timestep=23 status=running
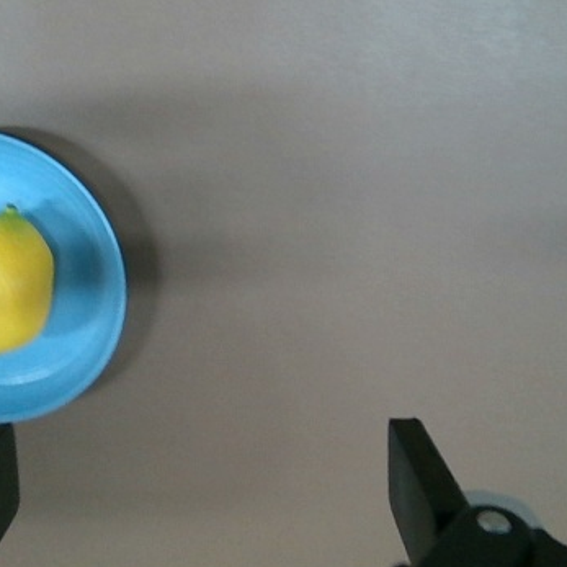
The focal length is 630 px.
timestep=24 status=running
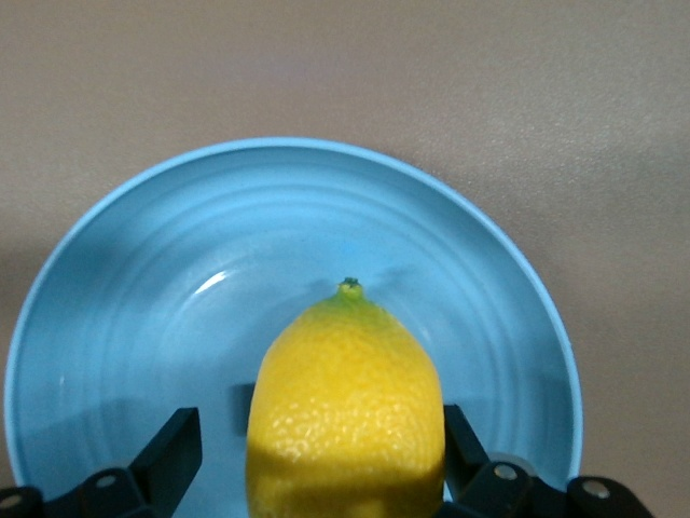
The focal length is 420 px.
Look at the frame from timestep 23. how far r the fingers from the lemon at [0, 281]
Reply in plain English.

The Euclidean distance from the gripper fingertips to the lemon at [0, 281] is 23.9 cm.

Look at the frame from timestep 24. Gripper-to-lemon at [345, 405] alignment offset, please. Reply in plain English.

Lining up the fingers on the lemon at [345, 405] means moving them 1.0 cm right and 3.1 cm up.

